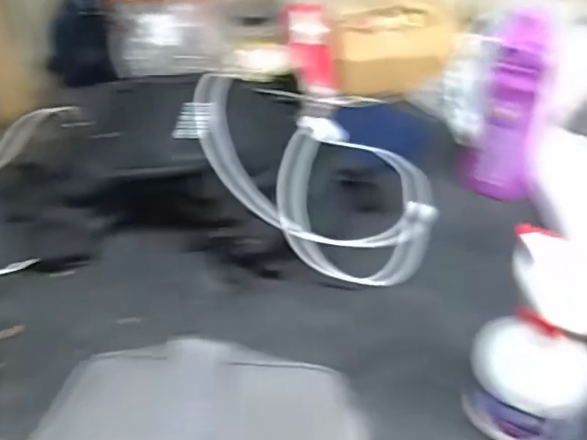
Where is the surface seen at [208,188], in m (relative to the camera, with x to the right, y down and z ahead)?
(-0.102, -0.038, 0.646)

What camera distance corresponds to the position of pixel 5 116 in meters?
1.238

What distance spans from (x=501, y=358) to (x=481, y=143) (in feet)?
1.091

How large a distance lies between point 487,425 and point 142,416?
30.7cm

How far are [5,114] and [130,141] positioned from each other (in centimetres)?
71.5

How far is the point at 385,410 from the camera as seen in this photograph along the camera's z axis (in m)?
0.535

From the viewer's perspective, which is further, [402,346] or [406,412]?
[402,346]

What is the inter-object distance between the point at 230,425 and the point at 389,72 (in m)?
0.662

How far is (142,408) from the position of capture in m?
0.485

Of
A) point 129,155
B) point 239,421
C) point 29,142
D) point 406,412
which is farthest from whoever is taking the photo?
point 29,142

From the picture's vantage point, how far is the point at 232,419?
471 millimetres

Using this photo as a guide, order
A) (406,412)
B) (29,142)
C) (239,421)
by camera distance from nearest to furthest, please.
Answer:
1. (239,421)
2. (406,412)
3. (29,142)

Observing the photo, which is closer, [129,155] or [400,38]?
[129,155]

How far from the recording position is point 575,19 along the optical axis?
96.3 centimetres

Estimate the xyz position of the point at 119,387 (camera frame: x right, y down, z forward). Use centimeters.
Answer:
(-16.1, 15.6, 49.8)

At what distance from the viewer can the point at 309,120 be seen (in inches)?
32.58

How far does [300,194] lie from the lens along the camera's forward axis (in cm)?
63.2

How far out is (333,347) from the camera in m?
0.599

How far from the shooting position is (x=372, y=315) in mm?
635

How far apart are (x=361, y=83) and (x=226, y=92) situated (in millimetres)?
338

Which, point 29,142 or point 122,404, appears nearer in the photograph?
point 122,404

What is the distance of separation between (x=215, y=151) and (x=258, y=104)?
12.9 centimetres

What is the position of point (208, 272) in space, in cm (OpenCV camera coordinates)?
(-10.4, 6.4, 66.4)
